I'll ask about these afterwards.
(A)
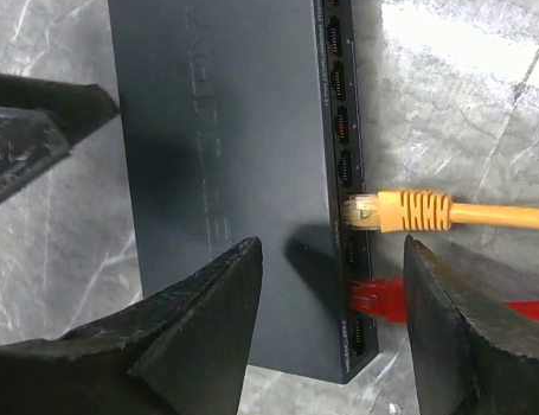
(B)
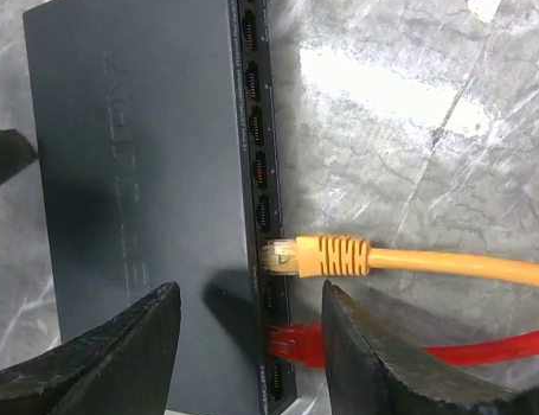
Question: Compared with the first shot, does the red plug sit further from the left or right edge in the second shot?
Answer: right

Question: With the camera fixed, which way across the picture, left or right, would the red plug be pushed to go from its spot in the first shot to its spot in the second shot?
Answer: left

